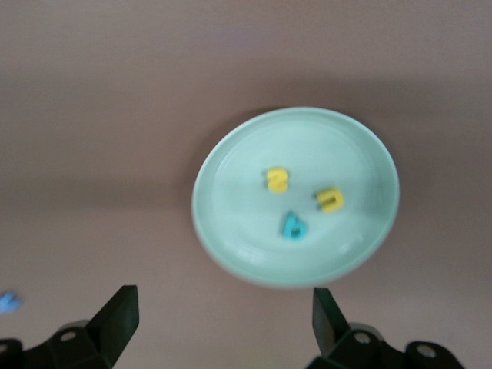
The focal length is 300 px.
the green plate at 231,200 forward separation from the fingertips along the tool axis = 14.5 cm.
